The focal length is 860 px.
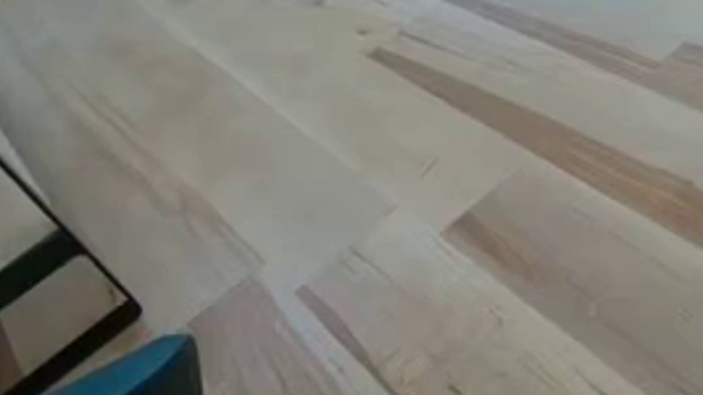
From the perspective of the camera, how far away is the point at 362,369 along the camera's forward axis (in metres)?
0.253

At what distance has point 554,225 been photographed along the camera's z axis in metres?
0.262

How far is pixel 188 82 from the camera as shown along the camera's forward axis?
1.385ft

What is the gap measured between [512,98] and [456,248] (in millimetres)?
72

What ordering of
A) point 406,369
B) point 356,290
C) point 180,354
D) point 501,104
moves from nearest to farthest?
1. point 180,354
2. point 406,369
3. point 356,290
4. point 501,104

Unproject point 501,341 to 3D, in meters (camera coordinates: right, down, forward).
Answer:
(0.043, 0.041, 0.239)

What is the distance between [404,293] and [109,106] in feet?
0.744

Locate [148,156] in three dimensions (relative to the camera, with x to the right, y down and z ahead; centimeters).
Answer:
(-8.6, -1.7, 38.7)

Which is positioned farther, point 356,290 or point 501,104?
point 501,104

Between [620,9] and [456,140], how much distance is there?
0.086m

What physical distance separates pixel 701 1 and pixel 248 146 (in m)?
0.186

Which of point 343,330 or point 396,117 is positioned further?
point 396,117

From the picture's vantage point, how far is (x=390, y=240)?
287mm

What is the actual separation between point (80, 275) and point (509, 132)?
0.172 metres

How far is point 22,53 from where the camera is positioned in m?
0.525

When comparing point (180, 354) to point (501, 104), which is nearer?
point (180, 354)

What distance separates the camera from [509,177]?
0.934 feet

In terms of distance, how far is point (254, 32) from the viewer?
16.95 inches

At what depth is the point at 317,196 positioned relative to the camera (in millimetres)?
320

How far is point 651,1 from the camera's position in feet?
1.054

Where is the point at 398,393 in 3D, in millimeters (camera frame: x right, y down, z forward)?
(14, 55, 241)

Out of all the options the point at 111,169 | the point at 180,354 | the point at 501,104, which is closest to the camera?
the point at 180,354

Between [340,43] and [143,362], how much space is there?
30.5cm
